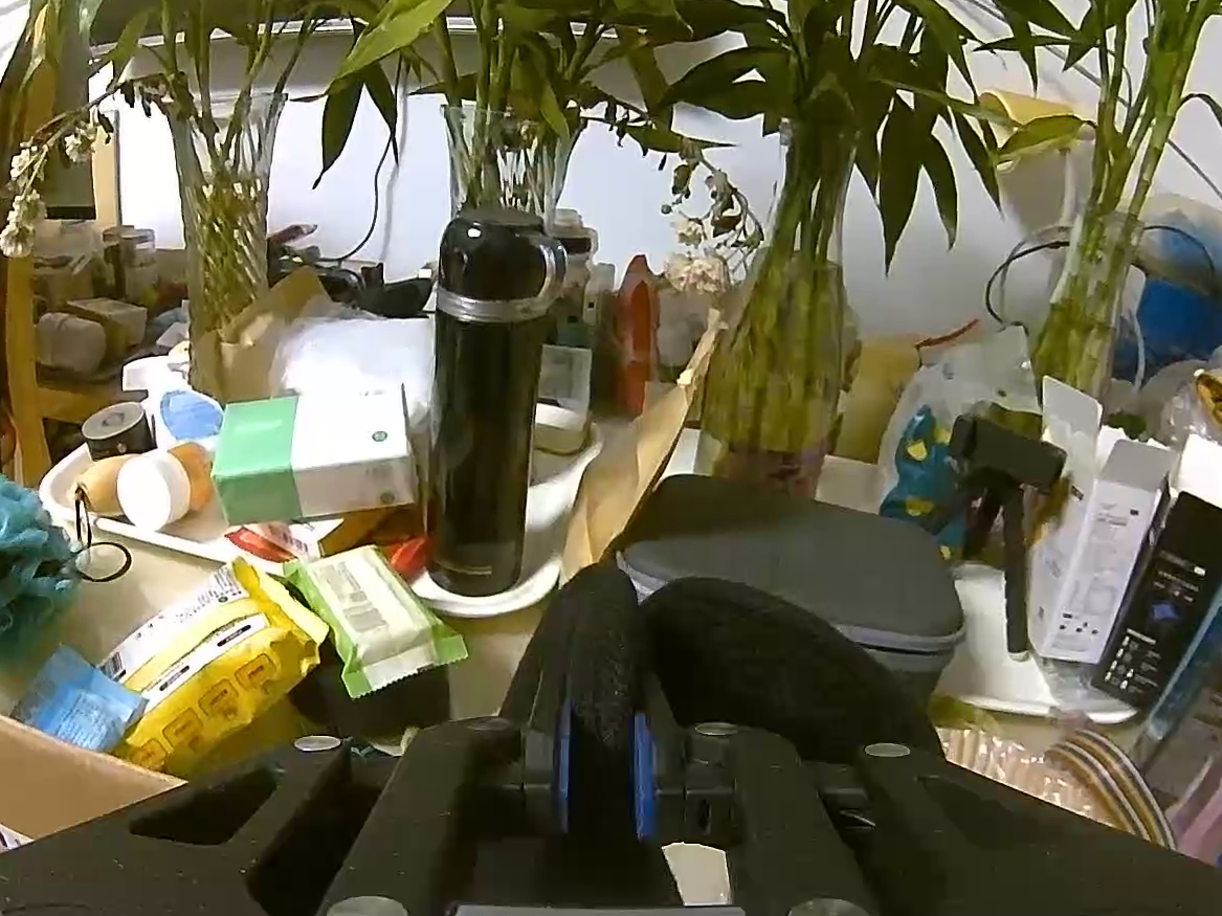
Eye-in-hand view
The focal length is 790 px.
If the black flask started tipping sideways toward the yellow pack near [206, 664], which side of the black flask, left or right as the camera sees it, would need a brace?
Left.

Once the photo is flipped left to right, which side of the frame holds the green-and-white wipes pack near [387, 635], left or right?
Right.

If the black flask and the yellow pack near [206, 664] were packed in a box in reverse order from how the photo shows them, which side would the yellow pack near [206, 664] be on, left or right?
Right.

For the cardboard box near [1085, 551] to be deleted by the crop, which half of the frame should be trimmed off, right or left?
Right.

